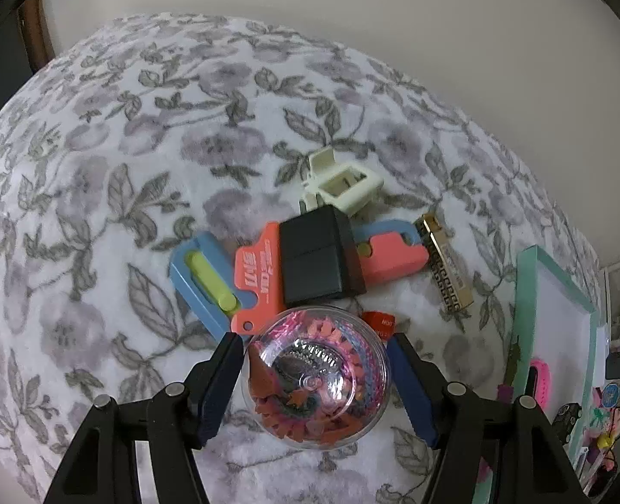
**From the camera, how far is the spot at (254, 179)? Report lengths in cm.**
Approximately 19.4 cm.

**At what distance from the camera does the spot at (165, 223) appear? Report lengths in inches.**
Approximately 6.6 in.

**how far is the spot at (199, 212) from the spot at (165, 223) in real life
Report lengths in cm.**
Approximately 2.6 cm.

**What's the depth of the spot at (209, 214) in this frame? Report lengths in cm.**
Approximately 17.7 cm.

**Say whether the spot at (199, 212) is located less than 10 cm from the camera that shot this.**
No.

